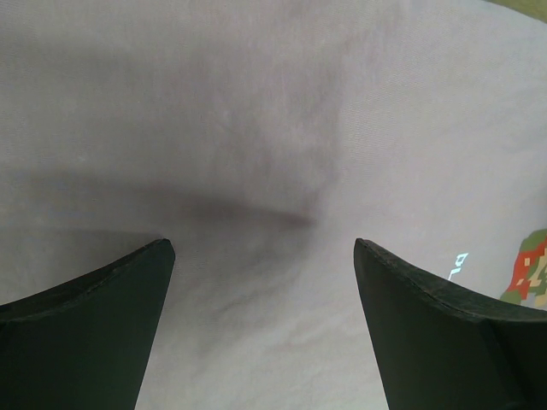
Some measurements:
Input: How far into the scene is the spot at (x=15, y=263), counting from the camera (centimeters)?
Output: 13.1
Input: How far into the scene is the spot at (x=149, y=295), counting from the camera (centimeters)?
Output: 12.5
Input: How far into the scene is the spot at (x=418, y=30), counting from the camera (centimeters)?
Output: 17.1
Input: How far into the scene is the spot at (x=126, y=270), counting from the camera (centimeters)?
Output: 10.6
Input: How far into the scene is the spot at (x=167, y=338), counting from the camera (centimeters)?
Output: 17.1
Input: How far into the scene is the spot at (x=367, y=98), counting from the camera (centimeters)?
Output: 17.2
